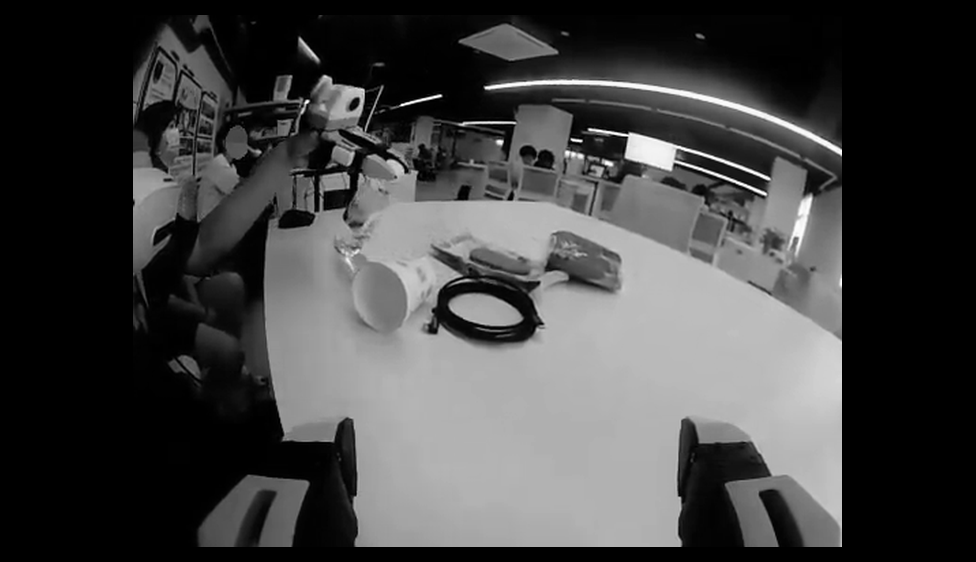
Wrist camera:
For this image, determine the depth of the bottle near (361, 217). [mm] 416 mm
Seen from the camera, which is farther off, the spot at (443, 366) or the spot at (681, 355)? the spot at (681, 355)
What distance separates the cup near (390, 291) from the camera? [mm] 278 mm
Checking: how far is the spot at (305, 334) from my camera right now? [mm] 248 mm
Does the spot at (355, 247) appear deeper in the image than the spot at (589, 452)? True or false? true
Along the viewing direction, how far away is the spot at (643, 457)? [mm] 173 mm
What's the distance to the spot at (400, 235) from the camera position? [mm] 566 mm
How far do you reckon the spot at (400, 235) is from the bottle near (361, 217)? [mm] 152 mm
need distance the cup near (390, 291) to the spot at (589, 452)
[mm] 233 mm
